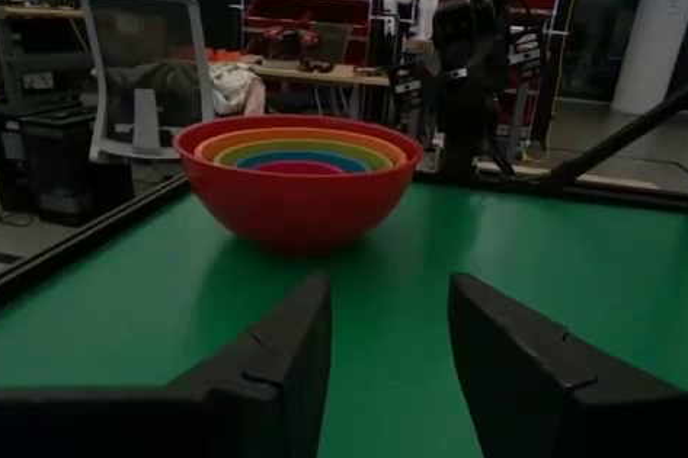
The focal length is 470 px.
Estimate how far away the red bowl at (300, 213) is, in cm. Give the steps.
True size ~ 20.0 cm
Edges: (189, 179), (403, 190)
Size in the image = sqrt((403 - 189)**2 + (190 - 179)**2) = 214 px
Distance = focal length * true size / size in the image = 470 * 20.0 / 214 = 43.9 cm
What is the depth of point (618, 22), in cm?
455.5
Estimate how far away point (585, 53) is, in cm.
468.9
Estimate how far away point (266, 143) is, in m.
0.57
